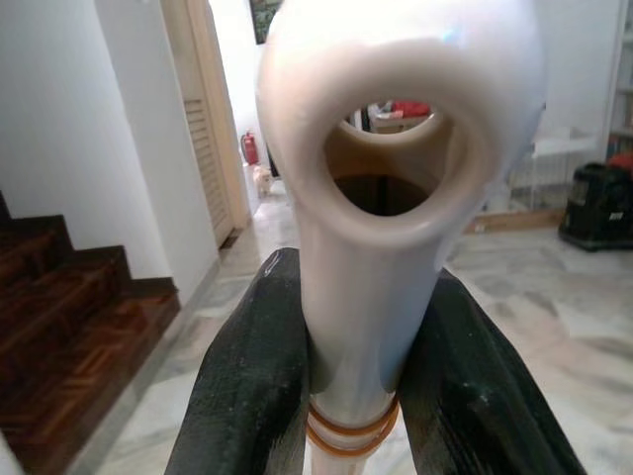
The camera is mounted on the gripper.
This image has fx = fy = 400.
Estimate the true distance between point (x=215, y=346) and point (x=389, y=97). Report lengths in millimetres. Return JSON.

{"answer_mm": 50}

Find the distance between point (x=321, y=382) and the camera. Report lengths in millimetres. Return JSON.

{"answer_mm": 77}

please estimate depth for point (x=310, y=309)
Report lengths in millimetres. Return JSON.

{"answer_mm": 65}

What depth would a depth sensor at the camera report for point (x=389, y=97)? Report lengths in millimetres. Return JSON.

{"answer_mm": 62}

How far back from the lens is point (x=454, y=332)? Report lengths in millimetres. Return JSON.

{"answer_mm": 63}

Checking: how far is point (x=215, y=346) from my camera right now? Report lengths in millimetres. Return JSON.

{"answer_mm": 68}

